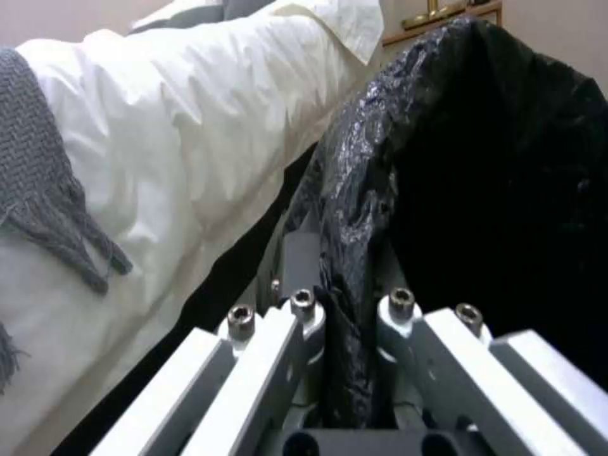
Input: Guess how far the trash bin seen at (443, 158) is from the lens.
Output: 0.165 m
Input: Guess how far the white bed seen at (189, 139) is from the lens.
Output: 0.419 m
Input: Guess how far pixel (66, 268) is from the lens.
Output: 0.296 m
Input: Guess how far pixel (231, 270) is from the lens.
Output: 0.550 m
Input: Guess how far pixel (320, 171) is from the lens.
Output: 0.133 m
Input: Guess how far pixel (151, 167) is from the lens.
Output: 0.377 m
